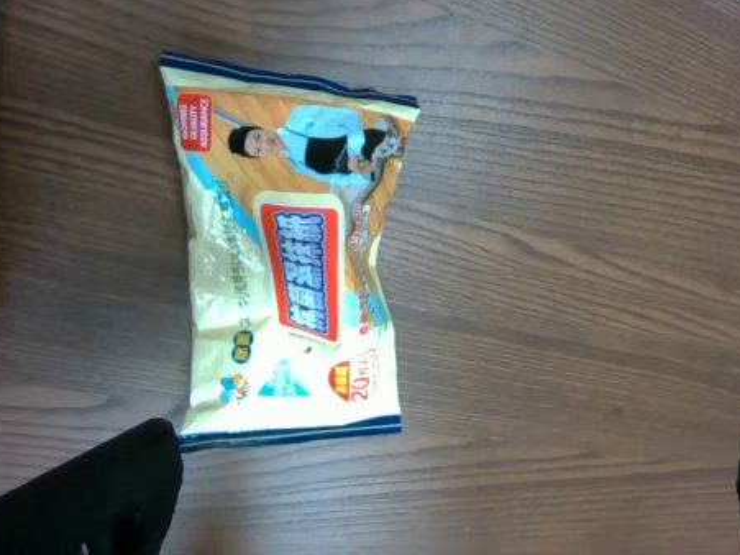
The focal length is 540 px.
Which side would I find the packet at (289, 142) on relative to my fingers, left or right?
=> Left
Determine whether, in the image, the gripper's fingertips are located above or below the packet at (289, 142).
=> Below
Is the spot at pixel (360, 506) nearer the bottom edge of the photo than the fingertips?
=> Yes
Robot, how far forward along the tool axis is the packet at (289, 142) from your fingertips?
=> 207 millimetres
